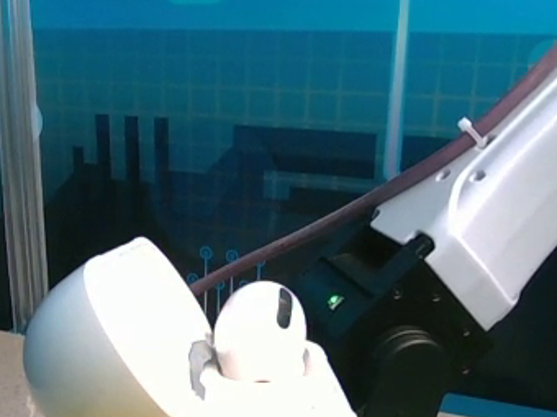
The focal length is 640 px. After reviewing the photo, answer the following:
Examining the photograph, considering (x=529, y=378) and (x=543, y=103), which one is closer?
(x=543, y=103)

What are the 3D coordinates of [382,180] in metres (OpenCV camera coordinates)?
(0.119, -0.031, 0.738)

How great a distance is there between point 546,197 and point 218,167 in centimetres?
56.4

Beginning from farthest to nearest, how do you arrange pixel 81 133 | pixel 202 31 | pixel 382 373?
1. pixel 81 133
2. pixel 202 31
3. pixel 382 373

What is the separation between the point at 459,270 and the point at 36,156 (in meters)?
0.736

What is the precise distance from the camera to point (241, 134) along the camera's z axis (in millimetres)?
778

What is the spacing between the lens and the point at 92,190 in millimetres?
858

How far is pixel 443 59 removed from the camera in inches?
27.22

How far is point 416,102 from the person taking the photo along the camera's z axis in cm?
70.9

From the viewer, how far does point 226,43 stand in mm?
760

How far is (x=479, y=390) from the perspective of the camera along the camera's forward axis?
749 mm

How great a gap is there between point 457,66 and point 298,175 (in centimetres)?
21.5

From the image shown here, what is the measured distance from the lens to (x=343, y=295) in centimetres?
26.4

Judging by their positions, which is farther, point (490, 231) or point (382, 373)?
point (490, 231)

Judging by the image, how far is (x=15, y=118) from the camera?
841 mm

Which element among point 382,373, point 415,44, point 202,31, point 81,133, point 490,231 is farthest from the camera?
point 81,133

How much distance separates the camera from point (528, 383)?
731mm

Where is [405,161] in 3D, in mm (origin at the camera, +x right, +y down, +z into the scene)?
(142, -53, 725)

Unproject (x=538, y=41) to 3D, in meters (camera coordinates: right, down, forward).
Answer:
(0.264, -0.169, 0.661)

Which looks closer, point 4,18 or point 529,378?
point 529,378

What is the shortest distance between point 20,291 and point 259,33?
49.7cm

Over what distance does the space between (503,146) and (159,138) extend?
0.599m

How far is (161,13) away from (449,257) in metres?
0.620
